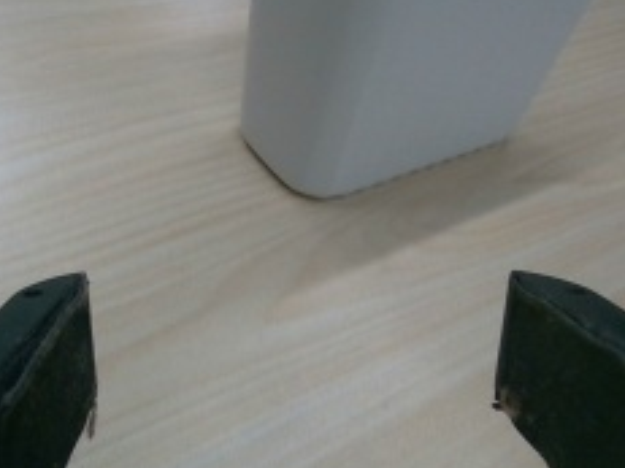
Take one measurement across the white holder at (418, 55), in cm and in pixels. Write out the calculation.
Real span ≈ 13.7 cm
Opposite edges: (247, 68), (550, 68)
Span in pixels = 550 - 247 = 303 px
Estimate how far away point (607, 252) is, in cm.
26.1
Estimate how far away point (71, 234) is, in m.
0.23
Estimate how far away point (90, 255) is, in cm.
22.0
